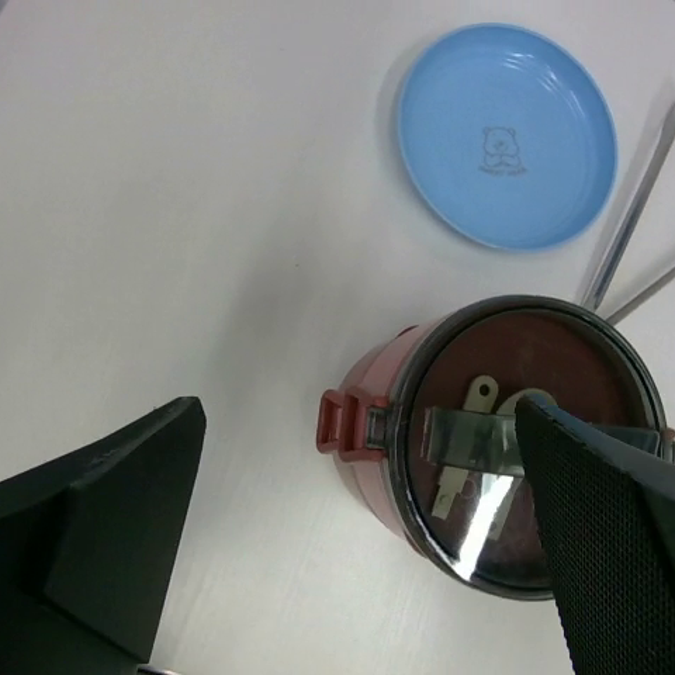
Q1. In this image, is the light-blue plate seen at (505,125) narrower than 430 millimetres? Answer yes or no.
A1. yes

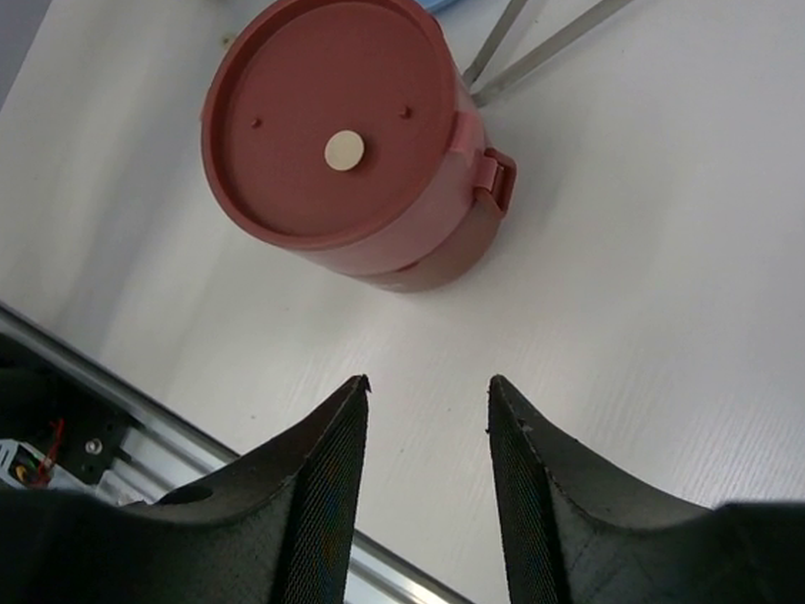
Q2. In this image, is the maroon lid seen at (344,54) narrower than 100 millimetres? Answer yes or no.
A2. no

